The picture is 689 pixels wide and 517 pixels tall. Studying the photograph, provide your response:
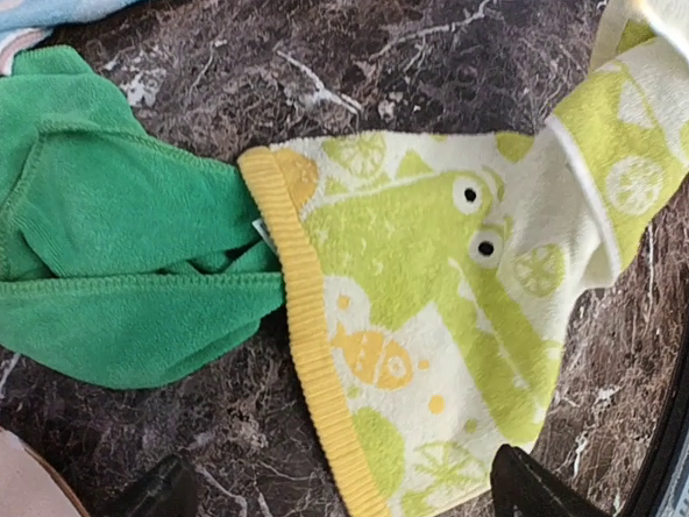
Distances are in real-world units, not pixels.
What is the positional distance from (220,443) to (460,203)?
18.8 cm

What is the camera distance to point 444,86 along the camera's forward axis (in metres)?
0.266

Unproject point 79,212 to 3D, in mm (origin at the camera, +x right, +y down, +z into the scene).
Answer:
(-120, -21, 153)

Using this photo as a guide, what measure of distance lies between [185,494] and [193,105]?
0.210 metres

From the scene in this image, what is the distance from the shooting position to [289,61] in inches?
9.48

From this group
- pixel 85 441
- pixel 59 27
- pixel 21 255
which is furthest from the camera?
pixel 59 27

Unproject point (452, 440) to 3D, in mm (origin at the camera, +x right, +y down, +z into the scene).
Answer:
(59, 99, 197)

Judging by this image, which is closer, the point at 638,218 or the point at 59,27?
the point at 638,218

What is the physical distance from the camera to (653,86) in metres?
0.146

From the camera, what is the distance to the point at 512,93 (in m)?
0.283

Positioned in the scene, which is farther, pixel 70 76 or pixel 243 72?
pixel 243 72

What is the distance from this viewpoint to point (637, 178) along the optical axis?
0.524ft

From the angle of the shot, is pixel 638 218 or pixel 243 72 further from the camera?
pixel 243 72

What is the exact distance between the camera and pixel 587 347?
0.240 meters

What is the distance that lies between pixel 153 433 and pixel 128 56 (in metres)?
0.232

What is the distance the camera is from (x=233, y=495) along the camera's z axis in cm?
17.0

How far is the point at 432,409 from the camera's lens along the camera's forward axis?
200 mm

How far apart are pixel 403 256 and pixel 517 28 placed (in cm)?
27.4

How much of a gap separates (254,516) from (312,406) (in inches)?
2.66

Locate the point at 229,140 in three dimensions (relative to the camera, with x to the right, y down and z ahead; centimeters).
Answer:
(-6.6, -6.8, 21.7)

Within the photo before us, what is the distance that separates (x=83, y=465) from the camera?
0.154 m

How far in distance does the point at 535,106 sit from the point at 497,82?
3.9 centimetres

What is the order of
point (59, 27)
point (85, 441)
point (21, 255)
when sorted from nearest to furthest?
point (21, 255) < point (85, 441) < point (59, 27)
